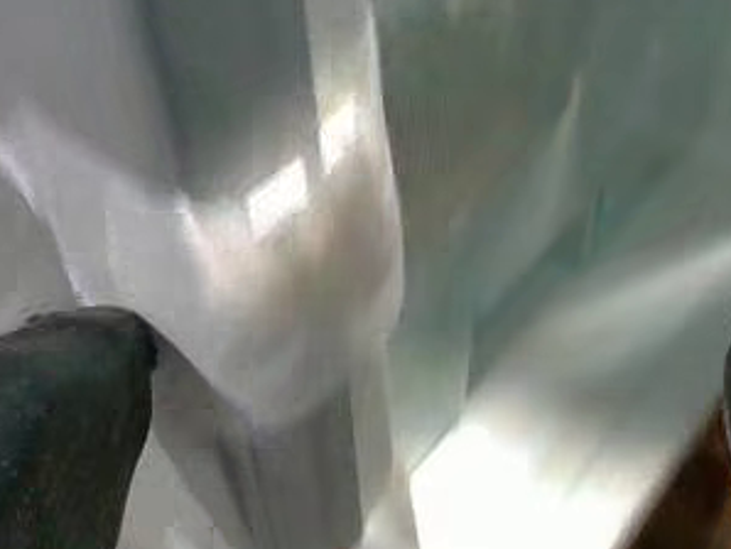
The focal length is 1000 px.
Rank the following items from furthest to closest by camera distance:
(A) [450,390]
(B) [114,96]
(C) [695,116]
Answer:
(C) [695,116], (A) [450,390], (B) [114,96]

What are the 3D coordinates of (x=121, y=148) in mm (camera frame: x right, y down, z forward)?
(-23, -12, 96)

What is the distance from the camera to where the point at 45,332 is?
86 mm

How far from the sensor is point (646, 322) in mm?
455

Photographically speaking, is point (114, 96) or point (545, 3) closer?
point (114, 96)

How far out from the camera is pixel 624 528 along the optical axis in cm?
38.7

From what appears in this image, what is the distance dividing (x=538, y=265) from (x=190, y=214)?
0.352 metres

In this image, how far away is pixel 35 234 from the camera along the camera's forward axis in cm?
11.2

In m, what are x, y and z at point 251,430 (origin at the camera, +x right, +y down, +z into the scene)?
(-0.013, 0.018, 0.115)

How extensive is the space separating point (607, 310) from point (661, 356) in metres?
0.033

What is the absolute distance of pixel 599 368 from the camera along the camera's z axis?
436mm

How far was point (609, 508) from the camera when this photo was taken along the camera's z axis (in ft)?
1.284

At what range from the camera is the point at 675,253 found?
48.5 centimetres

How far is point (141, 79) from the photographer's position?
89 millimetres

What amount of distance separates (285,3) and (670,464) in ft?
1.162

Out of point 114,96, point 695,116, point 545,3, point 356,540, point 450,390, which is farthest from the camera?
point 695,116

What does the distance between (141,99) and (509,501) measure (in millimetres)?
328

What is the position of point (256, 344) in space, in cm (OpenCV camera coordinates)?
(-1.2, 0.7, 10.5)

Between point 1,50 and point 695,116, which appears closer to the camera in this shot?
point 1,50

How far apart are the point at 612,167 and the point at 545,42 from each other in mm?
134

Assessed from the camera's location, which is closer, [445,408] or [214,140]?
[214,140]

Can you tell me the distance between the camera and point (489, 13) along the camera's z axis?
0.295 metres
